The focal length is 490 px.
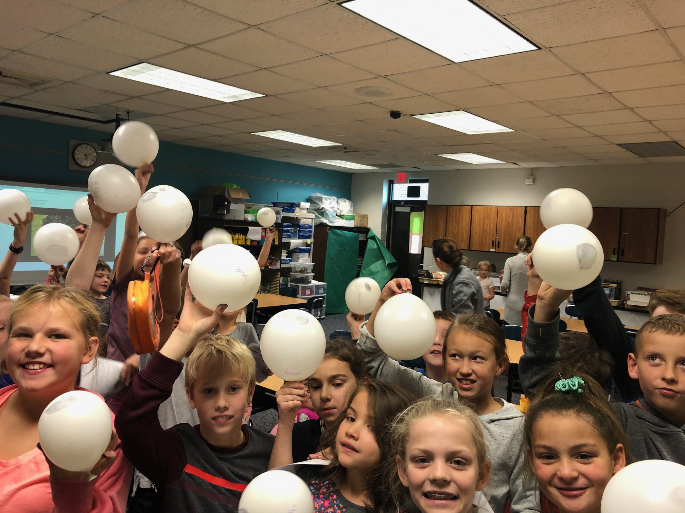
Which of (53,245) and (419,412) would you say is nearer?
(419,412)

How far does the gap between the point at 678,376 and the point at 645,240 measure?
6.05 meters

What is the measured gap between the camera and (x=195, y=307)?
1232mm

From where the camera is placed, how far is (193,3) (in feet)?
7.95

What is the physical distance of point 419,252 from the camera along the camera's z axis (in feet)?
29.3

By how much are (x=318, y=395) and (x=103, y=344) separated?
0.76m

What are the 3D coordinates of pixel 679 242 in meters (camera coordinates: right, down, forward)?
(4.50, -0.19, 6.51)

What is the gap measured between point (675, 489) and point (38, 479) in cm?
123

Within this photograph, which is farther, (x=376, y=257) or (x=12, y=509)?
(x=376, y=257)

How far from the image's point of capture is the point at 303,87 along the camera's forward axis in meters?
3.81

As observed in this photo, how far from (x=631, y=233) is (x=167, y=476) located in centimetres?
698

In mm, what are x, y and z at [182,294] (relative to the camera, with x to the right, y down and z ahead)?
(-664, 158, 2021)

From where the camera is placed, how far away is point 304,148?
22.4 feet

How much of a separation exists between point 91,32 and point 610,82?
10.8 ft

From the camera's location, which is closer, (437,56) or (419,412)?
(419,412)

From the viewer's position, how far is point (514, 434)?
1.47 metres

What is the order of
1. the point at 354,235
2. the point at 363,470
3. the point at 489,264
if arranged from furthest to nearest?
the point at 354,235
the point at 489,264
the point at 363,470

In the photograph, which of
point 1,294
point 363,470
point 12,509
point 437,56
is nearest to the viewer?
point 12,509

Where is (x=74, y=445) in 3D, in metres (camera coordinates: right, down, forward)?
(-0.50, 0.35, 0.91)

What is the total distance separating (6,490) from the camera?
103cm

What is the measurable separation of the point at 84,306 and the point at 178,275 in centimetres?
34

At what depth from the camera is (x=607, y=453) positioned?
110cm

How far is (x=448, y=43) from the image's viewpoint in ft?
9.22
